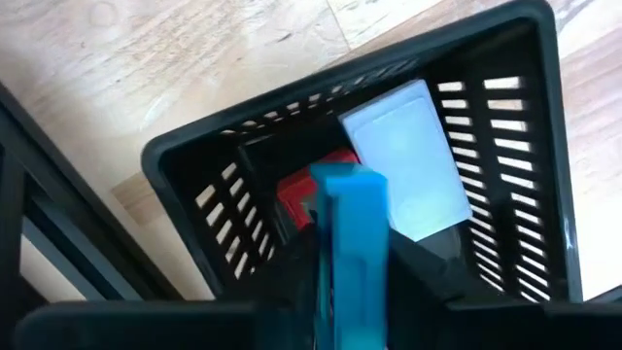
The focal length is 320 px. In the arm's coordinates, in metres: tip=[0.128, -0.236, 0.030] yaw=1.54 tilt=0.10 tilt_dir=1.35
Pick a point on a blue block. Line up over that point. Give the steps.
Blue block: pixel (350, 209)
Where the gripper would land: (342, 232)
Error right in the picture: about -0.003 m
Error up in the picture: about 0.022 m
Picture right, in the arm's axes = (cos(yaw), sin(yaw)) = (cos(1.54), sin(1.54)) = (0.031, 1.000)
Picture up, in the arm's axes = (-sin(yaw), cos(yaw)) = (-1.000, 0.031)
Move = error right * picture right + error up * picture up = -0.003 * (0.031, 1.000) + 0.022 * (-1.000, 0.031) = (-0.022, -0.002) m
Goal = tip + move = (0.128, -0.236) + (-0.022, -0.002) = (0.106, -0.238) m
Length of the move = sqrt((-0.022)^2 + (-0.002)^2) = 0.022 m
Lined up before moving (within 0.02 m)? 0.022 >= 0.02, so no
